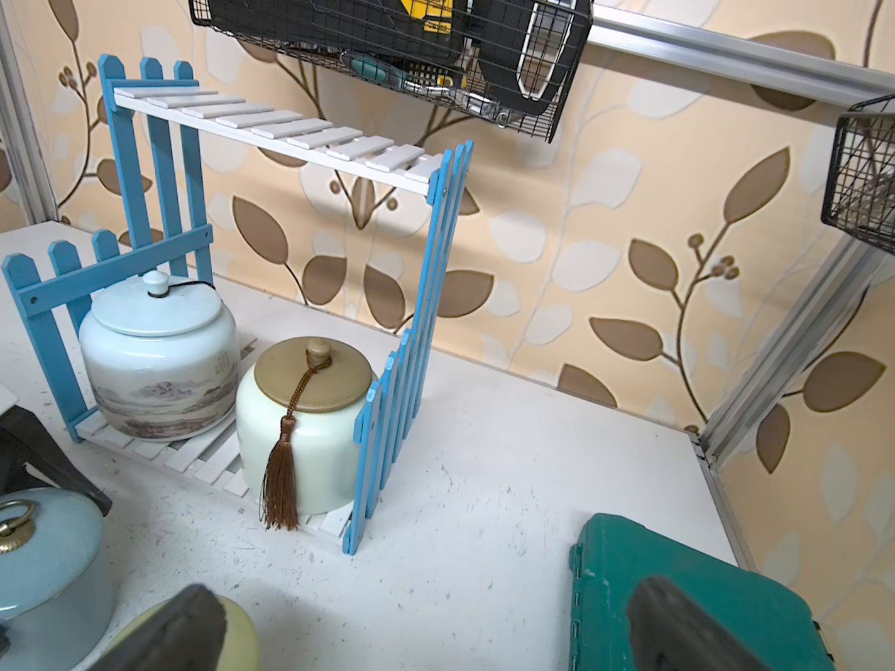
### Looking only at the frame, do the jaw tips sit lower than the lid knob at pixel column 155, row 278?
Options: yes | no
yes

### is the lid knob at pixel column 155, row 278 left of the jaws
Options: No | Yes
Yes

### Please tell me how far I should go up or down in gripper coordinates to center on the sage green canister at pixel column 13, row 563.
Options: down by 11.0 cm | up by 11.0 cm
down by 11.0 cm

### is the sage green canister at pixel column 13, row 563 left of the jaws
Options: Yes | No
Yes

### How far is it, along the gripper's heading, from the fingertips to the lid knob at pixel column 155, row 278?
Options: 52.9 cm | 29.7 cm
29.7 cm

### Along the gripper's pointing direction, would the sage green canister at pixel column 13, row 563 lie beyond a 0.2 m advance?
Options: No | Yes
No

